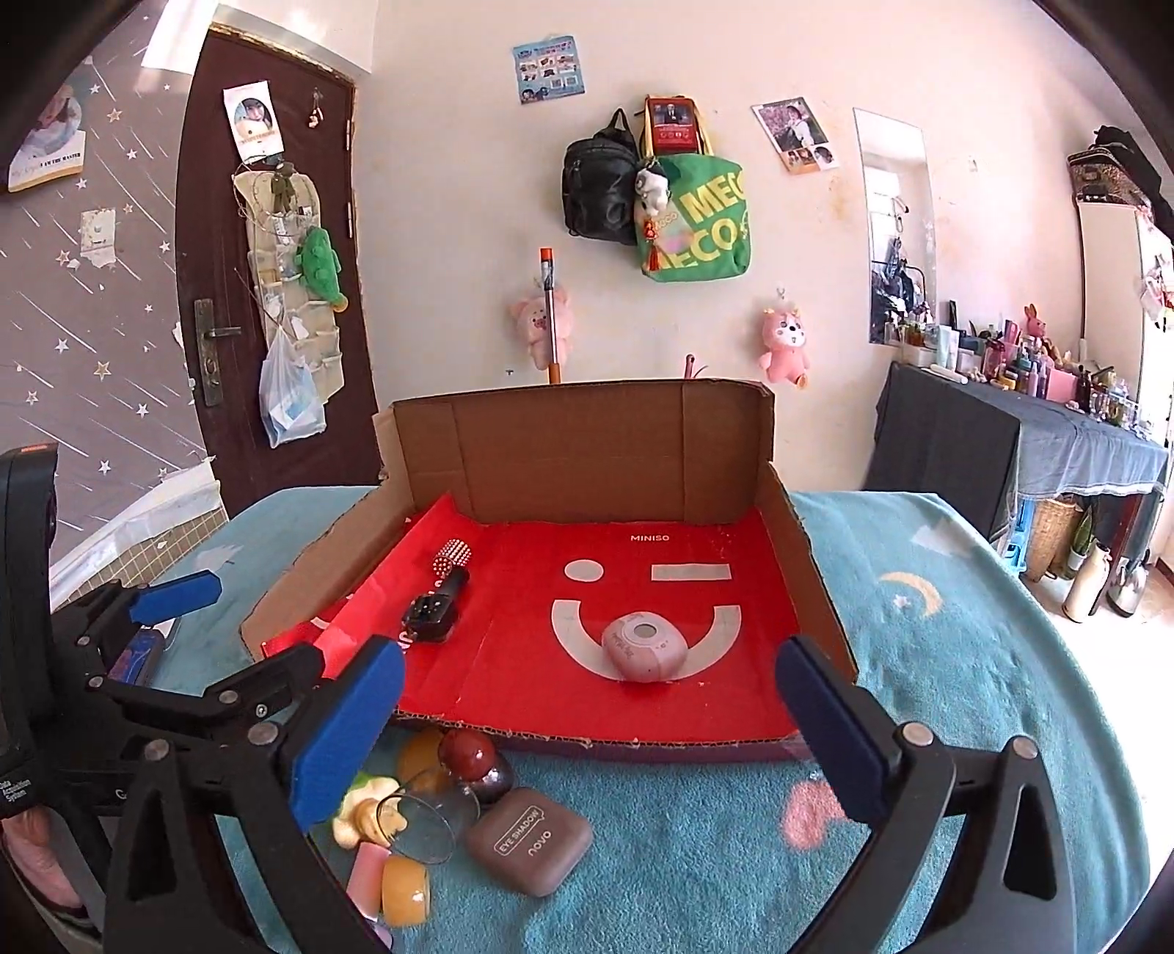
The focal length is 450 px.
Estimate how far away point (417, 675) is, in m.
0.27
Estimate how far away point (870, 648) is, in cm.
25.5
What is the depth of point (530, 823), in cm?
16.6
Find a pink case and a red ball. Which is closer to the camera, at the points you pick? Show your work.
Pink case: pixel (646, 646), depth ≈ 25.2 cm
Red ball: pixel (468, 752), depth ≈ 17.2 cm
Depths: 17.2 < 25.2
Closer: red ball
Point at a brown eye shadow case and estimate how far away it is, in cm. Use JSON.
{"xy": [527, 836], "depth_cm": 16.0}
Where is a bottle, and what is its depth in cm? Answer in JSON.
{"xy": [437, 612], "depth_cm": 29.8}
